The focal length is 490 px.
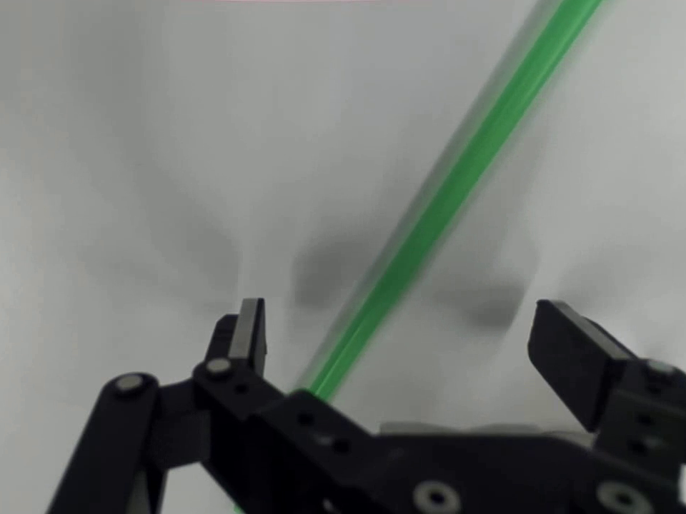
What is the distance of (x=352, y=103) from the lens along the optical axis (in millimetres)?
138

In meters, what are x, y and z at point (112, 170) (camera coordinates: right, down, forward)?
(-0.071, -0.027, 0.145)

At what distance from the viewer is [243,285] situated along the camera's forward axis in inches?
6.49

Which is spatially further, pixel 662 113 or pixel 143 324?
pixel 143 324

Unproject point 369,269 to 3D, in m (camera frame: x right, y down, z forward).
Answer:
(0.008, 0.004, 0.163)

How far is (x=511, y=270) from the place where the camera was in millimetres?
164

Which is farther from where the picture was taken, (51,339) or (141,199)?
(51,339)

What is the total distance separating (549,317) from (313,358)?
80 millimetres

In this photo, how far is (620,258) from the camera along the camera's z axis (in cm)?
16.3

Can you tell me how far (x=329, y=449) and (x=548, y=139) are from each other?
10.9cm

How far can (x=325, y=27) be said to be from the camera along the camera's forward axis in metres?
0.13

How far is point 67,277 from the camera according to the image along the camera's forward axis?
16.2 cm

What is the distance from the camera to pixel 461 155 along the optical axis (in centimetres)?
14.5

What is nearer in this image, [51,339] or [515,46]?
[515,46]

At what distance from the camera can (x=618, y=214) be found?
0.511ft

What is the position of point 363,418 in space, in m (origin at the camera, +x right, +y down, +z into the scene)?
(0.008, 0.064, 0.195)

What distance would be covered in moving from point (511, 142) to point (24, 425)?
0.711 ft

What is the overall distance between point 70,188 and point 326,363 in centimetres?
10.6

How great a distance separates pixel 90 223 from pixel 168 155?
0.122 feet

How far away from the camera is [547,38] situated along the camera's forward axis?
13.1 cm

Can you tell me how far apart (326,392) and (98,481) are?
0.389ft
